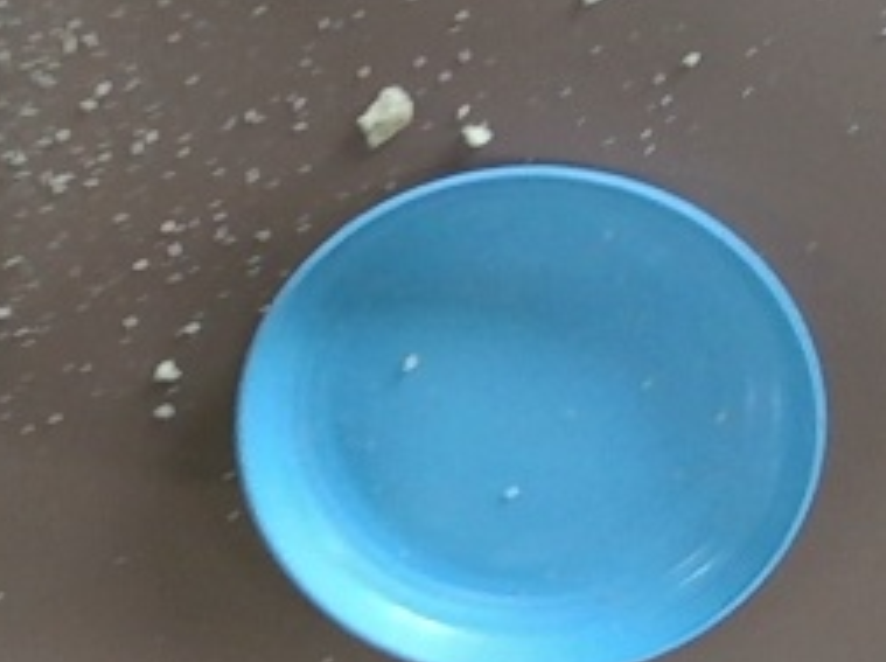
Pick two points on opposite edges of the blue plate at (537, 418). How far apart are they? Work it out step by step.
Actual span ≈ 19.6 cm
Opposite edges: (236, 425), (824, 425)
Span in the image = 824 - 236 = 588 px
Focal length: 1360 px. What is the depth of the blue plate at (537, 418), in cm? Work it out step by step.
Depth = focal length × actual span / span in the image = 1360 × 19.6 / 588 = 45.3 cm
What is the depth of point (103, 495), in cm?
50.8
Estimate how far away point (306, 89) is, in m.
0.436
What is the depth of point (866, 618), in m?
0.509
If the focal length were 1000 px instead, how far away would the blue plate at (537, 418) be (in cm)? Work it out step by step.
Depth = focal length × actual span / span in the image = 1000 × 19.6 / 588 = 33.3 cm
